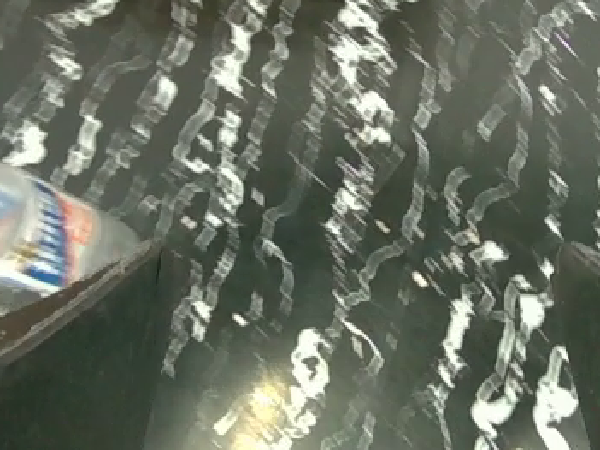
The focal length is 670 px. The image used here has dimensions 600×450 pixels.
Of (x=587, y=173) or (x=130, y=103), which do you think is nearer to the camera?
(x=587, y=173)

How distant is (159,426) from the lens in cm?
50.6

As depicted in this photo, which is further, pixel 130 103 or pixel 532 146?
pixel 130 103

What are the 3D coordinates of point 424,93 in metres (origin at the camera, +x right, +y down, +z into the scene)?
(0.099, -0.105, 0.520)

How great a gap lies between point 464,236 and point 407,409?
0.127m

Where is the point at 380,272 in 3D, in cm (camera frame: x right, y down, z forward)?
(5.9, 3.4, 49.1)

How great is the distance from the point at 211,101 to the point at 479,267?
26.2 cm

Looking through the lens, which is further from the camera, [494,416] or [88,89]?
[88,89]

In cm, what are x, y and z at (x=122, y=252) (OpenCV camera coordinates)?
(-13.1, 1.9, 51.6)

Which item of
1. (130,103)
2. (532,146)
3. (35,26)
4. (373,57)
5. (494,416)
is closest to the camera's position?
(494,416)

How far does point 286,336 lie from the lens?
49.8cm

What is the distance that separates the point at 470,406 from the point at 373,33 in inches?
11.88

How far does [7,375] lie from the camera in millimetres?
89

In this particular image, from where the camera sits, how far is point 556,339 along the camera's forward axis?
44.5 cm

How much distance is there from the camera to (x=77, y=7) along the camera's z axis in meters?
0.637

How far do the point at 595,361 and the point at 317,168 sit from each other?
0.416m

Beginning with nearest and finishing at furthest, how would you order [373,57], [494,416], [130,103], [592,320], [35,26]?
1. [592,320]
2. [494,416]
3. [373,57]
4. [130,103]
5. [35,26]

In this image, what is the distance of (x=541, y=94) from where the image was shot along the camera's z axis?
0.493 m

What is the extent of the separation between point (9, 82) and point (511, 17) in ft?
1.488

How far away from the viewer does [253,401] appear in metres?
0.492

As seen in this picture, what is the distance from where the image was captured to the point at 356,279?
495mm

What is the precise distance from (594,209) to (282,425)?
0.876 ft

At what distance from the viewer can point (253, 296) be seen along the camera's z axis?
512 millimetres
